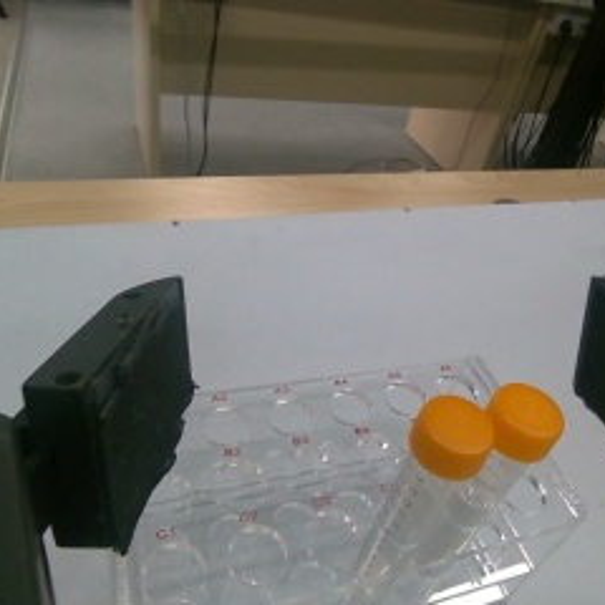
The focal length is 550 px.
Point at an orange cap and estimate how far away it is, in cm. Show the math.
Position in the image: (452, 434)
Endpoints: (416, 419), (488, 455)
Apparent span = √((488 - 416)² + (455 - 419)²) = 80 px
True span ≈ 2.0 cm
Depth = focal length × true span / apparent span = 550 × 2.0 / 80 = 13.8 cm
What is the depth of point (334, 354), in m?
0.331
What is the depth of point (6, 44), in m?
2.465
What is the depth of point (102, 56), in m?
2.537
